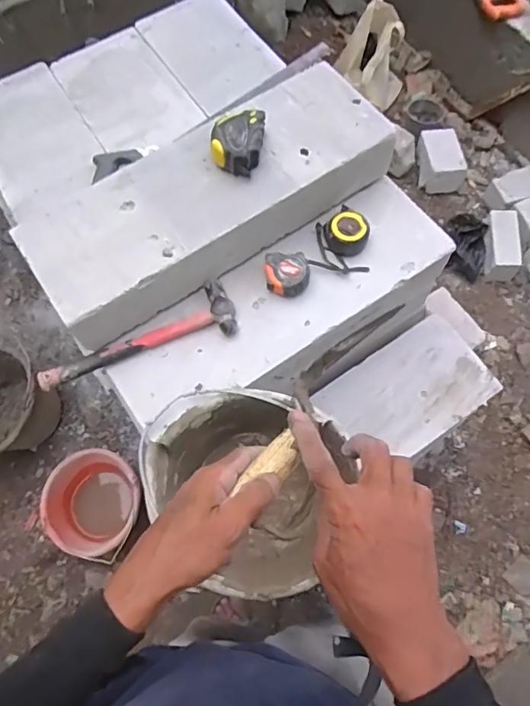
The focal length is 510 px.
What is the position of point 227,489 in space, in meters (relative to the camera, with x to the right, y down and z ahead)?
(-0.030, 0.108, 0.408)

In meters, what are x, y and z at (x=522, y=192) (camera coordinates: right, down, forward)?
(0.725, -0.455, 1.451)

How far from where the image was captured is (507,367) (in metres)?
1.351

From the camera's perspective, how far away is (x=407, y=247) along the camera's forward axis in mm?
806

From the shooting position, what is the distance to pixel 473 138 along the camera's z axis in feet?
5.240

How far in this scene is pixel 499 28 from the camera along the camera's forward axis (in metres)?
1.412

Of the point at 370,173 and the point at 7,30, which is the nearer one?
the point at 370,173

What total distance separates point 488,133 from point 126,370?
1392mm

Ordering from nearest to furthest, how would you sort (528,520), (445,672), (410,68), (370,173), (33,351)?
(445,672) < (370,173) < (528,520) < (33,351) < (410,68)

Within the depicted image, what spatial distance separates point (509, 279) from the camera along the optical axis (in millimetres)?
1429

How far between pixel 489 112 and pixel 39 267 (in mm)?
1440

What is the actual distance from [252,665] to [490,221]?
132.8cm

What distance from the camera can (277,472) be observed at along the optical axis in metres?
0.418

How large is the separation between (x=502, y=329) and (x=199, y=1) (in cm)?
106.4

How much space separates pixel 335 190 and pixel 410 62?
1156 mm

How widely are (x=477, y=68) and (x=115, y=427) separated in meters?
1.465

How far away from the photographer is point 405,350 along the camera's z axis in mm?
954

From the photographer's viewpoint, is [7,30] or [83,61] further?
[7,30]

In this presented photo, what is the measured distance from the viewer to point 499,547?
50.12 inches

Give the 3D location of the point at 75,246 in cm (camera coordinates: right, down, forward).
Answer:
(-26.4, -14.8, 71.3)

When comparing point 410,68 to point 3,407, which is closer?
point 3,407

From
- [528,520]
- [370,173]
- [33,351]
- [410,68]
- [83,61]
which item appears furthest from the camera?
[410,68]

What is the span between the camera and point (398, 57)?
5.428 ft
